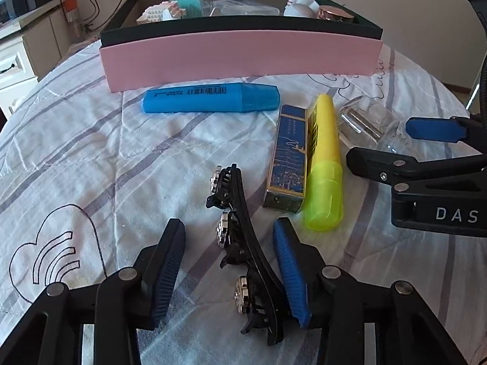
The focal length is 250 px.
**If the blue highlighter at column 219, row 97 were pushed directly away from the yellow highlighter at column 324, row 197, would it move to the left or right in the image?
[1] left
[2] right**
[1]

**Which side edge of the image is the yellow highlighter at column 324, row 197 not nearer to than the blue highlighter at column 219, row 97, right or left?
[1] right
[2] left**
[2]

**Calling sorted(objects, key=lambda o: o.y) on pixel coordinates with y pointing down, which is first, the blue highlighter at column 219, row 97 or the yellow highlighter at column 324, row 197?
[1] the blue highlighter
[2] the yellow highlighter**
[1]

